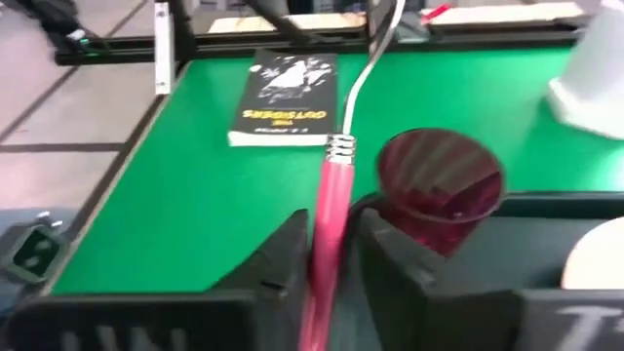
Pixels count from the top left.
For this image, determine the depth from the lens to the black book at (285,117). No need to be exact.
447 mm
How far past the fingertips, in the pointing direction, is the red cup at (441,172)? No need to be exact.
161 mm
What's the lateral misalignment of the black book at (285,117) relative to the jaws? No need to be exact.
47 mm left
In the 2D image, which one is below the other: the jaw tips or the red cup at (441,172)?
the jaw tips
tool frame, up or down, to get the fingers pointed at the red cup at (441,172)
down
